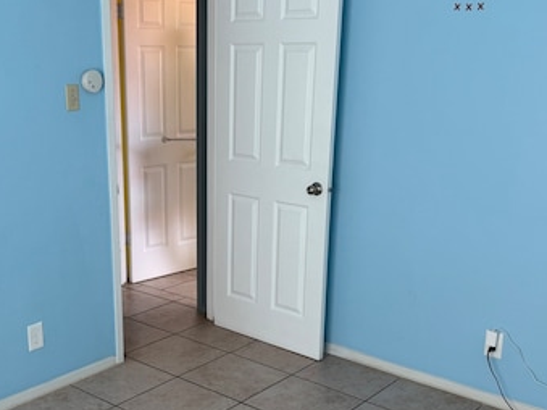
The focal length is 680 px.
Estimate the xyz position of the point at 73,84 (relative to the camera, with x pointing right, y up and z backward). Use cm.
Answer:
(-86, 52, -289)

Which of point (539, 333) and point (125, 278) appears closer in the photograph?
point (539, 333)

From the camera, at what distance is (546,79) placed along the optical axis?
9.09ft

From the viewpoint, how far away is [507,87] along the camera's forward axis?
2.86m

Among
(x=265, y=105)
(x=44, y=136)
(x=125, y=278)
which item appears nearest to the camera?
(x=44, y=136)

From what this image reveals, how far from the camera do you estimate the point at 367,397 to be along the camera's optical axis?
310 centimetres

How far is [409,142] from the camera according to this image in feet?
10.3

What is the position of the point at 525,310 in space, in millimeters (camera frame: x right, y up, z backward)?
(1038, -445, -2938)

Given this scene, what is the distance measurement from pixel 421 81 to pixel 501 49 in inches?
13.8

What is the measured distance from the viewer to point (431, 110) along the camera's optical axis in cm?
307

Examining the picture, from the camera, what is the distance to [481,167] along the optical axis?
2963mm

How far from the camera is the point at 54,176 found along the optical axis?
287 centimetres

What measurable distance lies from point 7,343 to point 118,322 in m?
0.62

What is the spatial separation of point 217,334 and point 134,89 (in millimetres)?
1718

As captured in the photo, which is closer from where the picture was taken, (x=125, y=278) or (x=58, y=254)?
(x=58, y=254)

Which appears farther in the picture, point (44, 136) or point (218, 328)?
point (218, 328)

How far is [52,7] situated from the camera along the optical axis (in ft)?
9.11

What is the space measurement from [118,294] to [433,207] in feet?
4.98

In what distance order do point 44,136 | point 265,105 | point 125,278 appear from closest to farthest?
point 44,136 < point 265,105 < point 125,278

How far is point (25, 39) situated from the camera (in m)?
2.68

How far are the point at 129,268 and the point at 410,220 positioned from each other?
218 centimetres

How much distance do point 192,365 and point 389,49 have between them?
1.76m

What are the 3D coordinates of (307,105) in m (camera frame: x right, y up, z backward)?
(0.15, 0.46, -3.28)
